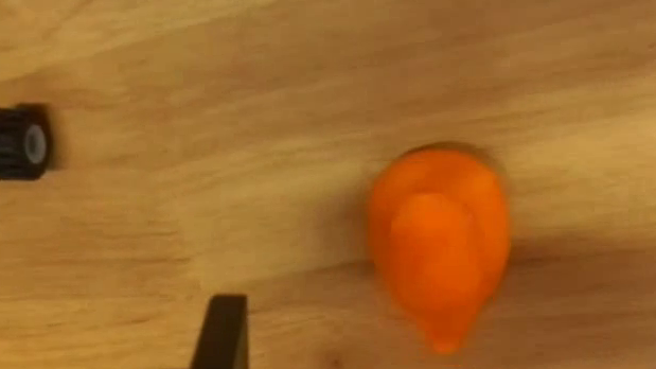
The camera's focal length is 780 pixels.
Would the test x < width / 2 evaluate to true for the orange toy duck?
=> No.
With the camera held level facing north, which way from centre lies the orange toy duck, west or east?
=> East.
